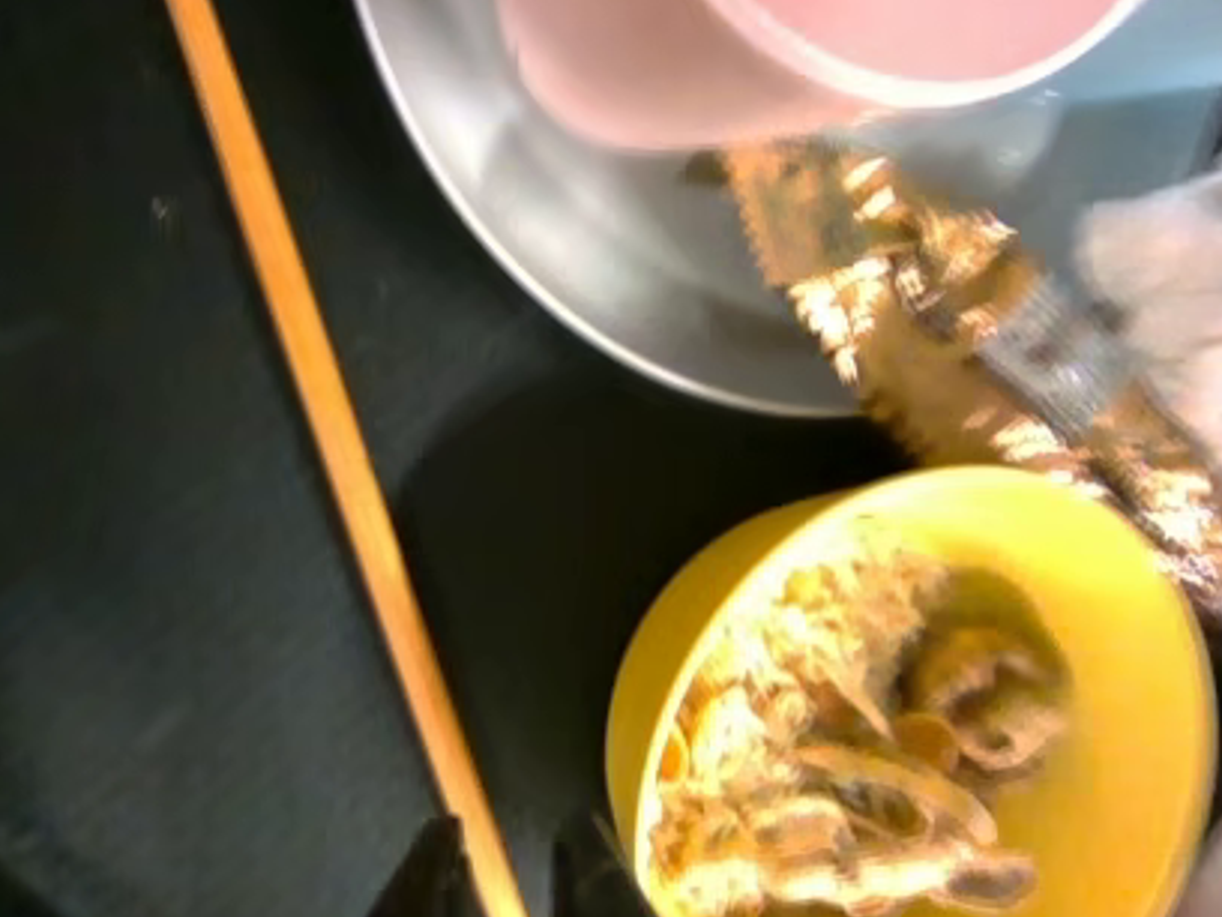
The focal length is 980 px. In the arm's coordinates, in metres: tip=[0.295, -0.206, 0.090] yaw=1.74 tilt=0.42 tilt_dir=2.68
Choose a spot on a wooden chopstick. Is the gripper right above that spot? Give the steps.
Wooden chopstick: pixel (336, 459)
Spot straight below the gripper: (384, 634)
Error right in the image ≈ -0.009 m
Error up in the image ≈ 0.034 m
Image right, in the arm's axes = (cos(yaw), sin(yaw)) = (cos(1.74), sin(1.74)) = (-0.168, 0.986)
Image up, in the arm's axes = (-sin(yaw), cos(yaw)) = (-0.986, -0.168)
Move = error right * image right + error up * image up = -0.009 * (-0.168, 0.986) + 0.034 * (-0.986, -0.168) = (-0.032, -0.015) m
New position = tip + move = (0.295, -0.206) + (-0.032, -0.015) = (0.263, -0.221) m
Length of the move = sqrt((-0.032)^2 + (-0.015)^2) = 0.035 m
Lined up (within 0.02 m)? 0.035 >= 0.02, so no
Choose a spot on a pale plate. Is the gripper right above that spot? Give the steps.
Pale plate: pixel (549, 238)
Spot straight below the gripper: (384, 634)
Error right in the image ≈ 0.027 m
Error up in the image ≈ 0.074 m
Image right, in the arm's axes = (cos(yaw), sin(yaw)) = (cos(1.74), sin(1.74)) = (-0.168, 0.986)
Image up, in the arm's axes = (-sin(yaw), cos(yaw)) = (-0.986, -0.168)
Move = error right * image right + error up * image up = 0.027 * (-0.168, 0.986) + 0.074 * (-0.986, -0.168) = (-0.077, 0.014) m
New position = tip + move = (0.295, -0.206) + (-0.077, 0.014) = (0.218, -0.192) m
Length of the move = sqrt((-0.077)^2 + 0.014^2) = 0.078 m
Lined up (within 0.02 m)? 0.078 >= 0.02, so no
